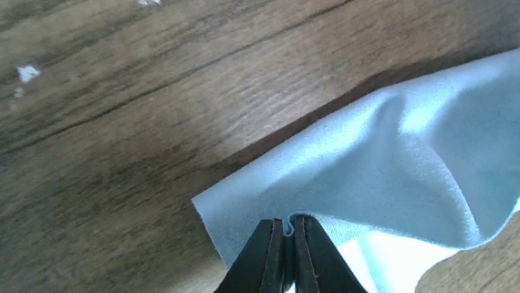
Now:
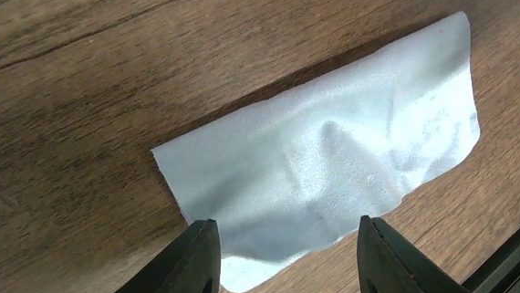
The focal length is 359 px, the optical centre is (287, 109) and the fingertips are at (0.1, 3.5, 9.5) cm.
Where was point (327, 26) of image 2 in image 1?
[398, 73]
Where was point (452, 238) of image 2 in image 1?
[512, 290]
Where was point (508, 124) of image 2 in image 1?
out of view
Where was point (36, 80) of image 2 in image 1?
[92, 144]
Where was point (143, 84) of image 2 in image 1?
[205, 144]
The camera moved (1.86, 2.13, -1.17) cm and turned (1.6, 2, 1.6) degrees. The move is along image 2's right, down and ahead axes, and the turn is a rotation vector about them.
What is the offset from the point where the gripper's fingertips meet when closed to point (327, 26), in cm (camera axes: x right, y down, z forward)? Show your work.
In image 1: (398, 73)
Lens distortion: small
With the camera's turn undone = (398, 73) rotated by (-1.6, -2, -1.6) degrees = (383, 81)
Parallax in x = 383 - 327 = 56 px
Pixels from centre = 383 - 287 = 96 px
Depth = (focal length × move right - pixels from centre × move ahead) / parallax = (359 × 1.86 - 96 × (-1.17)) / 56 = (667.74 - (-112.32)) / 56 = 780.06 / 56 = 13.9 cm
Right of the camera = (x - centre x) × depth / focal length = (327 - 287) × 13.9 / 359 = 1.5 cm
Down from the camera = (y - centre y) × depth / focal length = (26 - 109) × 13.9 / 359 = -3.2 cm
Offset = (right, down, depth) - fingertips = (1.5, -3.2, 13.9) - (0.1, 3.5, 9.5) = (1.4, -6.7, 4.4) cm
Is that point where the fingertips would close? no
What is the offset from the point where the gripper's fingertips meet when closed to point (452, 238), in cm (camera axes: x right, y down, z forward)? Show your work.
In image 1: (512, 290)
Lens distortion: small
With the camera's turn undone = (512, 290) rotated by (-1.6, -2, -1.6) degrees = (503, 293)
Parallax in y = 293 - 238 = 55 px
Pixels from centre = 293 - 109 = 184 px
Depth = (focal length × move down - pixels from centre × move ahead) / parallax = (359 × 2.13 - 184 × (-1.17)) / 55 = (764.67 - (-215.28)) / 55 = 979.95 / 55 = 17.8 cm
Right of the camera ≈ 8.3 cm
Down from the camera ≈ 6.5 cm
Offset = (right, down, depth) - fingertips = (8.3, 6.5, 17.8) - (0.1, 3.5, 9.5) = (8.2, 3.0, 8.3) cm
Is that point where the fingertips would close? no
